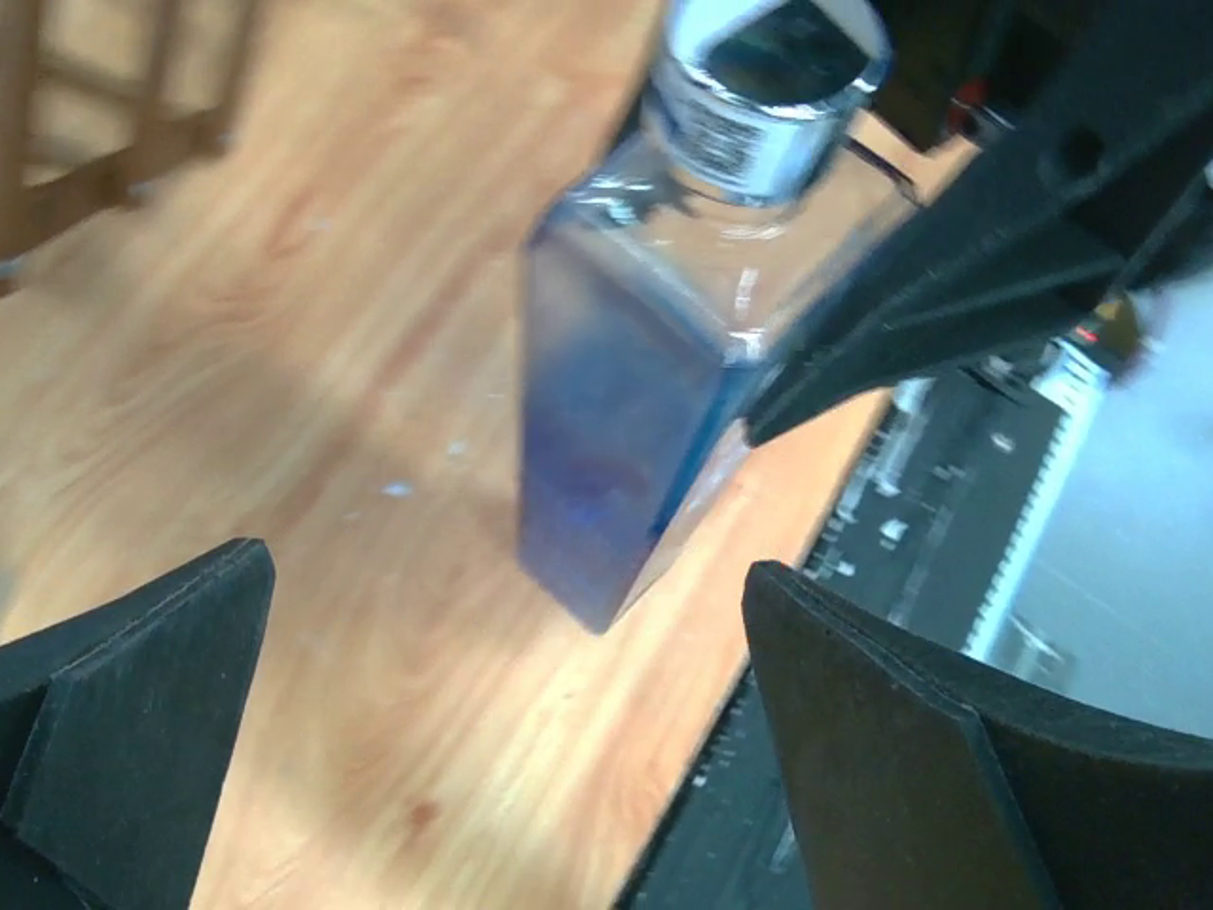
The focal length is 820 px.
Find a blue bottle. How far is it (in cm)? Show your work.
Location: (730, 209)
Edges: (558, 202), (771, 344)
Size in pixels = sqrt((771 - 558)**2 + (344 - 202)**2) = 256 px
Actual size ~ 4.8 cm
Depth = focal length * actual size / size in pixels = 820 * 4.8 / 256 = 15.4 cm
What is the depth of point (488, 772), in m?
0.440
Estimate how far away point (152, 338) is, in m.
0.440
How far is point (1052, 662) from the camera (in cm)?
52.7
